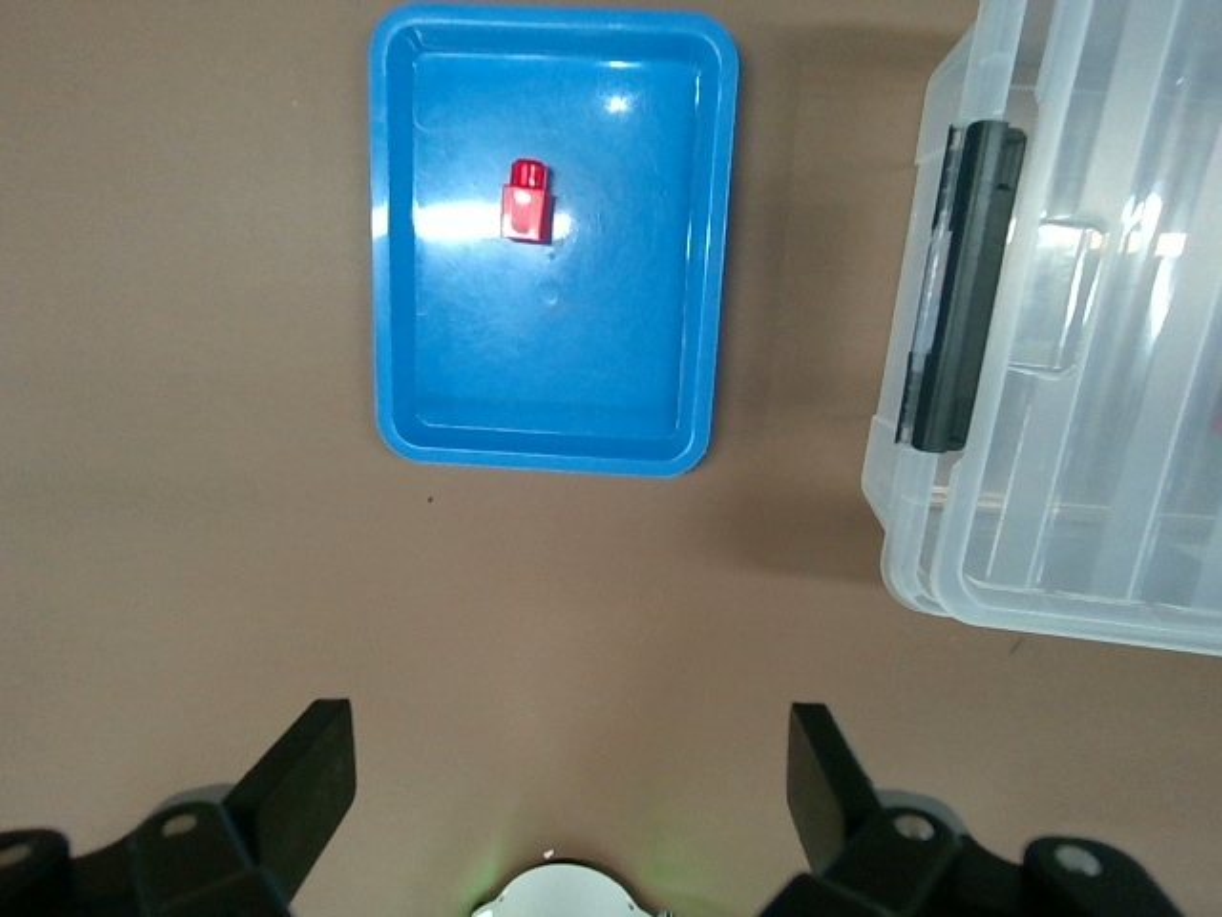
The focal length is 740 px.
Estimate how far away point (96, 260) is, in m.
0.593
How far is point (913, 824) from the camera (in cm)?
10.4
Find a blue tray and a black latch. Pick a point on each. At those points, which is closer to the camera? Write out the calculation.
Blue tray: at (562, 354), depth ≈ 59.4 cm
Black latch: at (982, 163), depth ≈ 39.0 cm
Comparison: 39.0 < 59.4
Closer to the camera: black latch
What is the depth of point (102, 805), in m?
0.718
